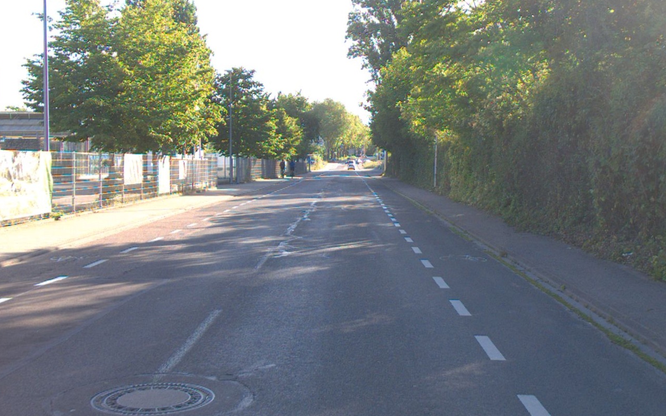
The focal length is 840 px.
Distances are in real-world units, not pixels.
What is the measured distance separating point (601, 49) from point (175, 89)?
1820cm

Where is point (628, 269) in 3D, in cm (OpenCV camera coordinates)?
(398, 80, 1127)

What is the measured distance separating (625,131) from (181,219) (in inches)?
471

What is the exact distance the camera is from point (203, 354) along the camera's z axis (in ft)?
21.6

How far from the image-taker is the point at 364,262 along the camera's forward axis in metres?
12.5

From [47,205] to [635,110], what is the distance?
1496 centimetres

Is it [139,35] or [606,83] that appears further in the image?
[139,35]

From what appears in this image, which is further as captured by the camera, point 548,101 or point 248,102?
point 248,102

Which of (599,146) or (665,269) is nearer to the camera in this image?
(665,269)

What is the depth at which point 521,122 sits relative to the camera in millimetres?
21228

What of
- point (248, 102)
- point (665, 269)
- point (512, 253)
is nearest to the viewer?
point (665, 269)

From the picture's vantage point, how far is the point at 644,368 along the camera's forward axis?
6361 mm

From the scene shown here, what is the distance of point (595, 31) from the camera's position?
15.2 metres

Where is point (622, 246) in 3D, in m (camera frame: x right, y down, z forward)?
(4.42, 0.56, 12.71)

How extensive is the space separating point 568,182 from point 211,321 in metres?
11.4

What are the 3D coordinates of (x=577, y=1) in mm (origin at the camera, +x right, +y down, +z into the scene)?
(4500, -3632, 15213)

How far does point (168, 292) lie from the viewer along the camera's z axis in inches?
385

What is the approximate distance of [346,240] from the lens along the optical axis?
15.5 m

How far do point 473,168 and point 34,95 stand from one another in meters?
15.5

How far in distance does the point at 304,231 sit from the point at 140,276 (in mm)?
7029

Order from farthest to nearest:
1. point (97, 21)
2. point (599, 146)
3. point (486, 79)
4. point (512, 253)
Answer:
point (97, 21), point (486, 79), point (599, 146), point (512, 253)

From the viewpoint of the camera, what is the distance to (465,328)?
7.74m

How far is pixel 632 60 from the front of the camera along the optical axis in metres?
14.3
